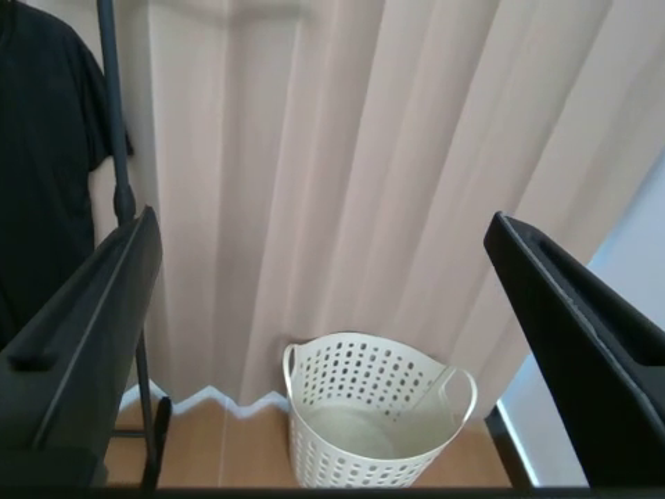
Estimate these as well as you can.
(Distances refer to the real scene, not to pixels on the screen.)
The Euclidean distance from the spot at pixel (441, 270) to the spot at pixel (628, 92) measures 20.4 inches.
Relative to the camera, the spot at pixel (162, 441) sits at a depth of 44.8 inches.
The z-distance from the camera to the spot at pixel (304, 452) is 41.2 inches.
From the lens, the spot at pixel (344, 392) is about 52.9 inches away.
